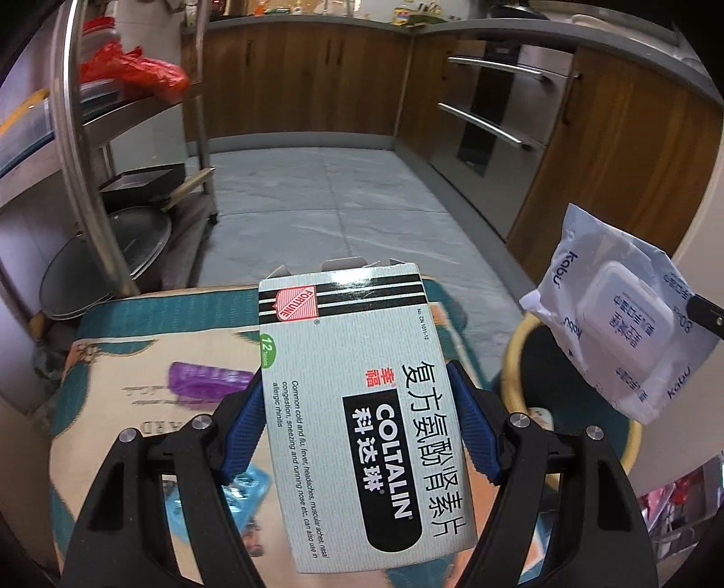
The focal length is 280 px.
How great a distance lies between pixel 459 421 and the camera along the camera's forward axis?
9.2 centimetres

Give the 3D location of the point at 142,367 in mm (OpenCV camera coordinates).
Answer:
(-234, 76, 226)

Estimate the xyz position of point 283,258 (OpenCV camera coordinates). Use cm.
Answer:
(-20.3, -10.0, 71.9)

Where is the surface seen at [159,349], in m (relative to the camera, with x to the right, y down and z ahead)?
(-0.219, 0.058, 0.244)

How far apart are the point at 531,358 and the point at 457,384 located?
35.2cm

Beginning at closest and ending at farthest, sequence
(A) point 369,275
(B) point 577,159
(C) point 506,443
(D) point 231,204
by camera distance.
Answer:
(C) point 506,443
(A) point 369,275
(B) point 577,159
(D) point 231,204

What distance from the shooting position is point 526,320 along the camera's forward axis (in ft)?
0.989

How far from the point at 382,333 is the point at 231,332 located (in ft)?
0.750

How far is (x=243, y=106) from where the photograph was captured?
1.127 metres

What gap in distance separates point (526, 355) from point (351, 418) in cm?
36.0

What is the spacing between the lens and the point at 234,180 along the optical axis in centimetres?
103.2

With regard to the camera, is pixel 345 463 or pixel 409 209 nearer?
pixel 345 463

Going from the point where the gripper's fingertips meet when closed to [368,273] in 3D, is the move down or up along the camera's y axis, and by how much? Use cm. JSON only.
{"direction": "up", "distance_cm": 4.4}

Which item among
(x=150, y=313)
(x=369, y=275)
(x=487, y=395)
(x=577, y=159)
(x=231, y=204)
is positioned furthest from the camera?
(x=231, y=204)

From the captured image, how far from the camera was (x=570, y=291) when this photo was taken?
17.4 cm

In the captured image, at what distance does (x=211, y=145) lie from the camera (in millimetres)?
1234

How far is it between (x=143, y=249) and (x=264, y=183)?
2.541 feet

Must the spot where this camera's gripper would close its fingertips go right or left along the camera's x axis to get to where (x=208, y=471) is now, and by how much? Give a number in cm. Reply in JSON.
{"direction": "left", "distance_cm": 3.8}

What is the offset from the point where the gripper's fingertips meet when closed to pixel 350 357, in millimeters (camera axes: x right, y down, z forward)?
(-3, -13, -31)

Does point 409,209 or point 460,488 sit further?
point 409,209

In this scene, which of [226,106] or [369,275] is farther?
[226,106]

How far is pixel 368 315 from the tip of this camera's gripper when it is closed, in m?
0.036

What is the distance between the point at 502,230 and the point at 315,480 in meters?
0.831

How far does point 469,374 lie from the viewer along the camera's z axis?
0.892 ft

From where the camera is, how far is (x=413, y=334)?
4.13 inches

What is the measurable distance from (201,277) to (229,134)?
1.070m

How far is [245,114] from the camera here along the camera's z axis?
1162 mm
